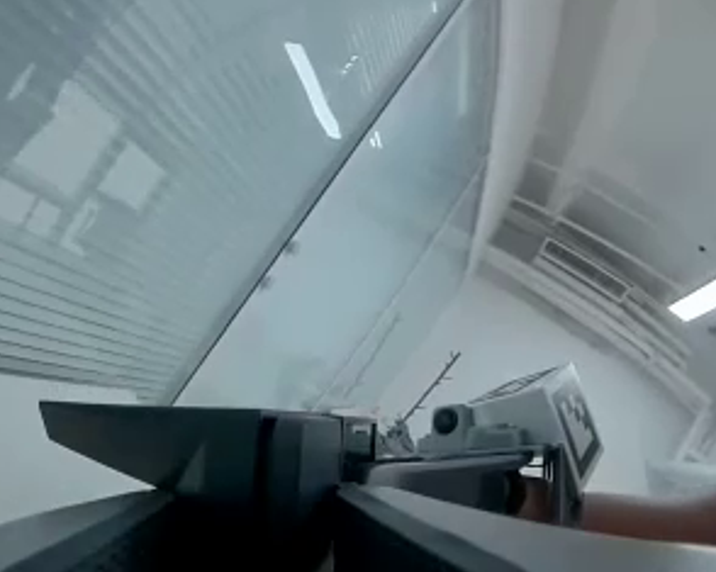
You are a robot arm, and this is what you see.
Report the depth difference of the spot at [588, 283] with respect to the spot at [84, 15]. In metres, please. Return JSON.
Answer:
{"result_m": 3.0}
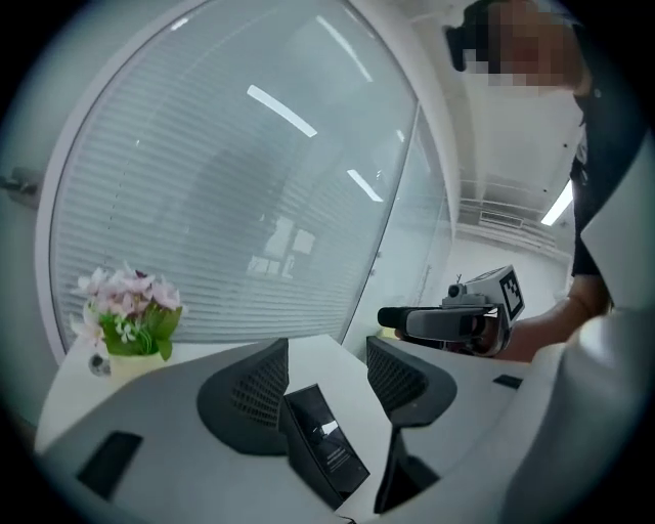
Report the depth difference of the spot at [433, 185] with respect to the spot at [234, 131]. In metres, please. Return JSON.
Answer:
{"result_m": 0.9}
